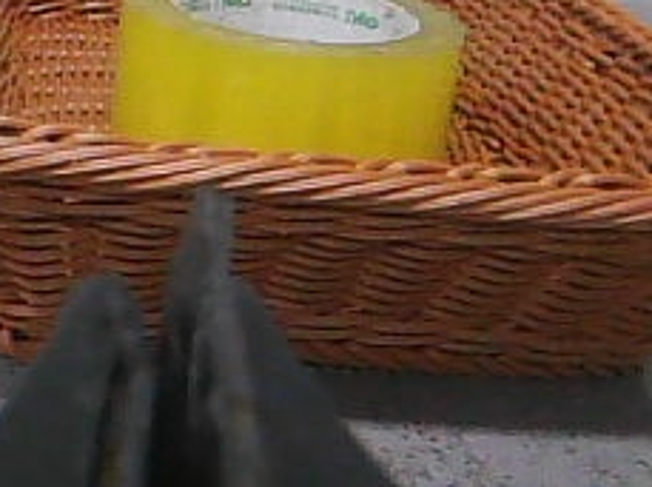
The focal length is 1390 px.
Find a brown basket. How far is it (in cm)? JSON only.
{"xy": [619, 189], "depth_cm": 31.6}
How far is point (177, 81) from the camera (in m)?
0.416
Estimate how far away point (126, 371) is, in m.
0.104
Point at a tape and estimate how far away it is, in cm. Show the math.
Pixel: (277, 61)
Endpoints: (121, 47), (456, 75)
Span in pixels = √((456 - 121)² + (75 - 47)²) = 336 px
True span ≈ 10.3 cm
Distance = focal length × true span / span in pixels = 1390 × 10.3 / 336 = 42.6 cm
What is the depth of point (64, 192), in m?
0.305
